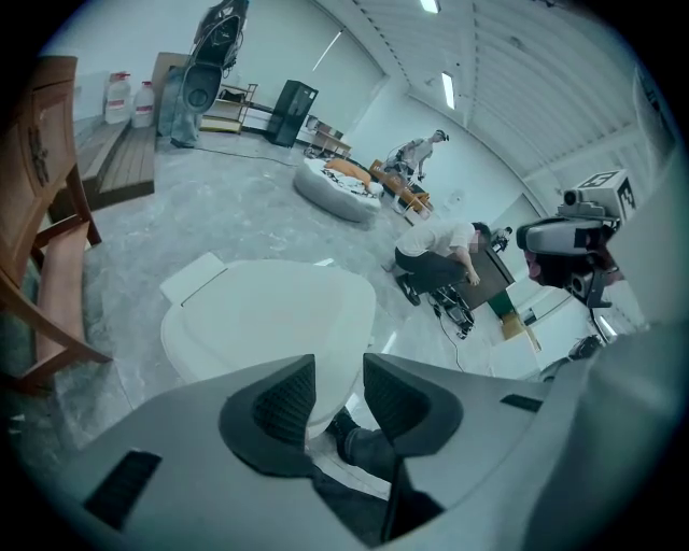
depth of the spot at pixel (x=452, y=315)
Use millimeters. 1444
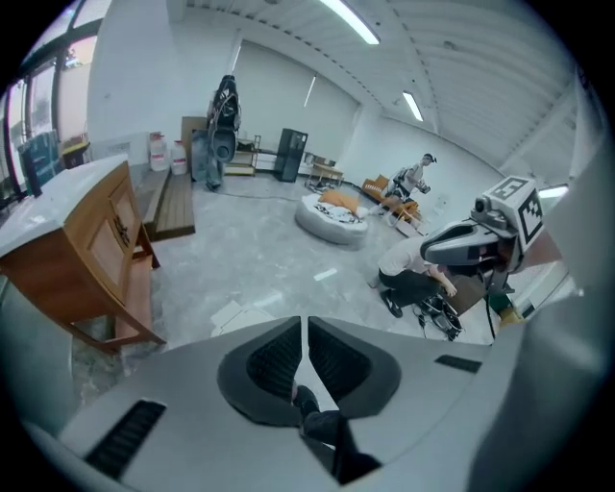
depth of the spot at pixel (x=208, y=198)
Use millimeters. 1624
